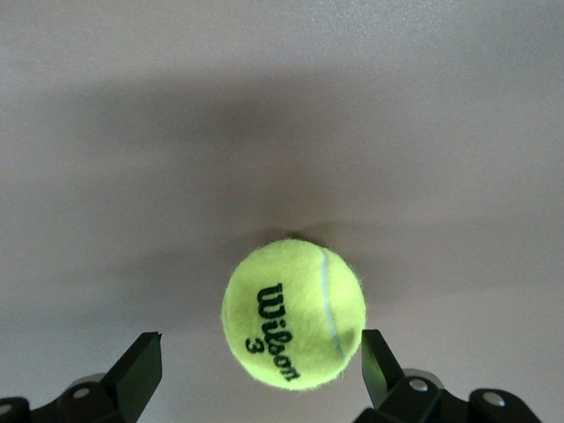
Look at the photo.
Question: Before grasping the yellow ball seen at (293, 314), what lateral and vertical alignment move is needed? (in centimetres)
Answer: right: 1.5; up: 2.1

